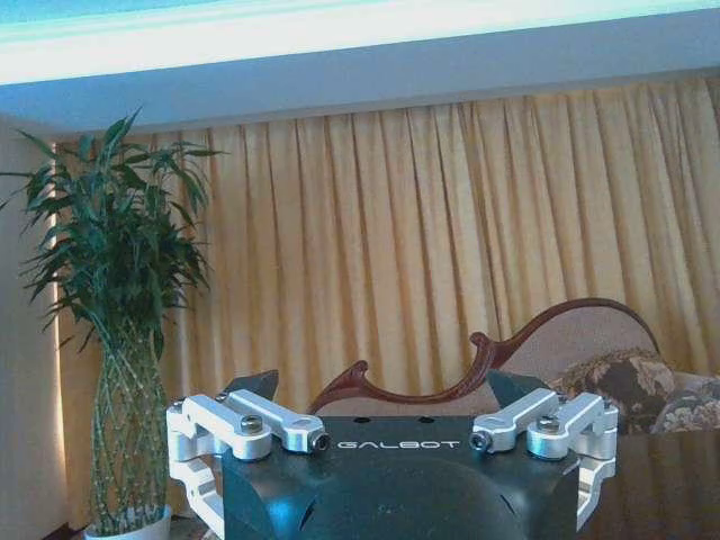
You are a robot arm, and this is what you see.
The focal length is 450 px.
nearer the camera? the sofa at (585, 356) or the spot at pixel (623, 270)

the sofa at (585, 356)

